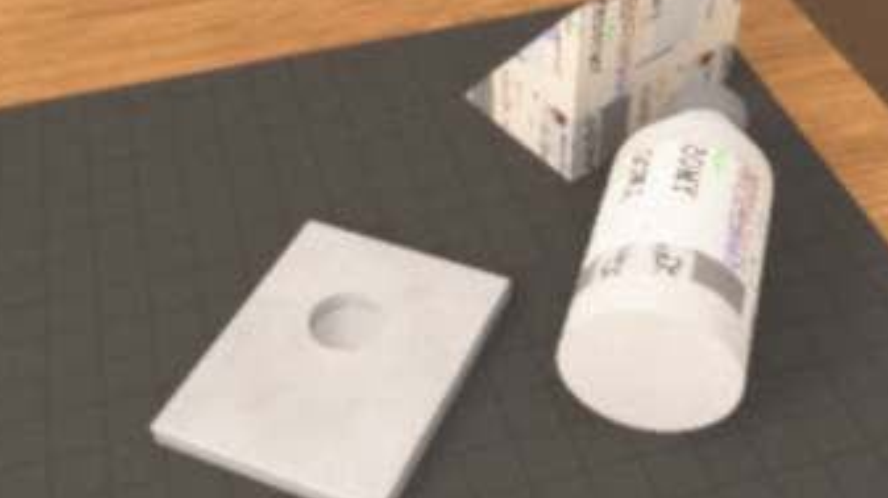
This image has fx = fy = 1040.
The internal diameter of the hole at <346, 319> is 2.6 cm.
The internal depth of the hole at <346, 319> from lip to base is 0.8 cm.
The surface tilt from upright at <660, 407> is 0 degrees.
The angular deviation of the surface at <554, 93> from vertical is 0 degrees.
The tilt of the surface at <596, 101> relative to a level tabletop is 90 degrees.
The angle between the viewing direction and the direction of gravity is 45 degrees.
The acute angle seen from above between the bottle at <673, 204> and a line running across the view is 73 degrees.
